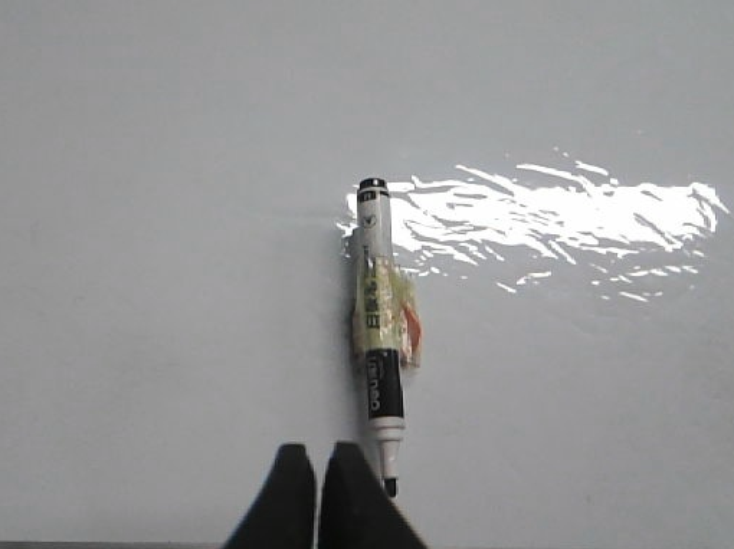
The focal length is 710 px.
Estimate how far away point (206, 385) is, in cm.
30.9
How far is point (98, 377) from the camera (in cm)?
30.8
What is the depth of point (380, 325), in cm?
29.5
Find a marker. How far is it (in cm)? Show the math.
Location: (377, 301)
Edge pixels: (365, 180), (396, 492)
Size in pixels = √((396 − 365)² + (492 − 180)²) = 314 px
Actual size ≈ 13.5 cm
Distance = focal length × actual size ÷ size in pixels = 710 × 13.5 ÷ 314 = 30.5 cm
